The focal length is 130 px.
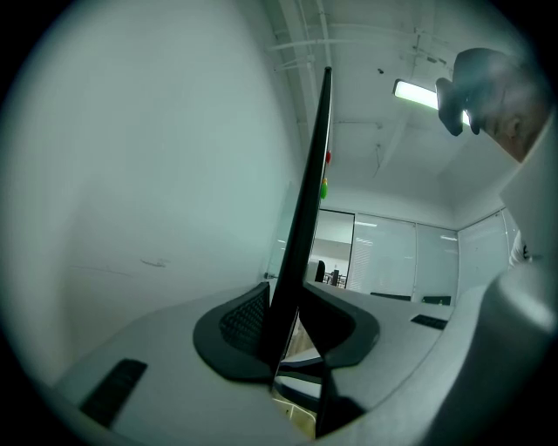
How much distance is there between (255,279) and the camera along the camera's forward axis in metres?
1.295

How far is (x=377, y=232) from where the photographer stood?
82.88 inches

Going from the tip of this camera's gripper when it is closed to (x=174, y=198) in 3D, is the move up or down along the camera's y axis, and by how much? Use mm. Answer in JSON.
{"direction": "up", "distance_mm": 156}

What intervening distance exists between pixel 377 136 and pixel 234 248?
9.601 feet

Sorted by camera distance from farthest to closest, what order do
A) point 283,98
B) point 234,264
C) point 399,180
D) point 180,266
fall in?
point 399,180 → point 283,98 → point 234,264 → point 180,266

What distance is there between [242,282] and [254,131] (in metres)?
1.320

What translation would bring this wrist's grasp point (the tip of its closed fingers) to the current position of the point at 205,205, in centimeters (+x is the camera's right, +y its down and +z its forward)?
(-42.1, -14.2, 55.2)

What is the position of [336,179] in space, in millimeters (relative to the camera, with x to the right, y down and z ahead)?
(1224, -899, 2651)

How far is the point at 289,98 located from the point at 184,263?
240.4 cm

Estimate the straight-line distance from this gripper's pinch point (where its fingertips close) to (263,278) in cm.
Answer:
155.0

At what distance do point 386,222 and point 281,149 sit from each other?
2294 mm

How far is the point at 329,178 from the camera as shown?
2.708 metres

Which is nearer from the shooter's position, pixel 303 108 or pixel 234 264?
pixel 234 264

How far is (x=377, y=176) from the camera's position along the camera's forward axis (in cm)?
243.4

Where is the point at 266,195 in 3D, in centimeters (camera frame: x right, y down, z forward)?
(-14.7, -26.8, 134.7)

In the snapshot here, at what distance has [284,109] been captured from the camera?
4.900ft

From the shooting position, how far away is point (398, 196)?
2183mm

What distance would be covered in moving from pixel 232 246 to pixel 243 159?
2.166 ft

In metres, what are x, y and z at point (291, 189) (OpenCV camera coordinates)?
(0.183, -0.524, 2.117)

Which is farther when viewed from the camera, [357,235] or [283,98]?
[357,235]

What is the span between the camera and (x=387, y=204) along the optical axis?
7.245 ft

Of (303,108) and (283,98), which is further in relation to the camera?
(303,108)

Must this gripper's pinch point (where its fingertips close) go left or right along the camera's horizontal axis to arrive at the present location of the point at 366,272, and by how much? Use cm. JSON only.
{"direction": "right", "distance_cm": 147.5}

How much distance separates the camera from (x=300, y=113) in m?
1.881

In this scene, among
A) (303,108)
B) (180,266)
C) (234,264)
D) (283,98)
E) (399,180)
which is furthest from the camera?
(399,180)

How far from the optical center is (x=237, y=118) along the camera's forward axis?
768mm

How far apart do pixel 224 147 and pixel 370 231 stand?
2540mm
